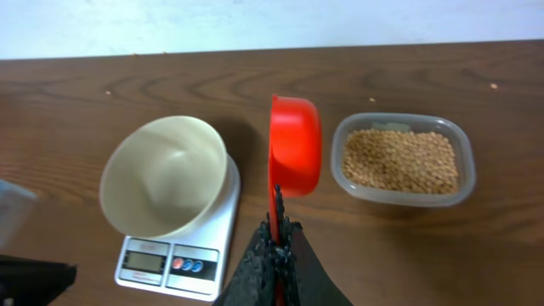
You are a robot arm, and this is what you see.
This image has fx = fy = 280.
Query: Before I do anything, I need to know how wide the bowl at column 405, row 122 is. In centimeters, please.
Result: 16.3
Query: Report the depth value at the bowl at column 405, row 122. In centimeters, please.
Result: 36.4
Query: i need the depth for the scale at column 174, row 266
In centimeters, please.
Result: 36.9
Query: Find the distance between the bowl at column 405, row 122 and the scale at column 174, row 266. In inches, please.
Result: 14.3
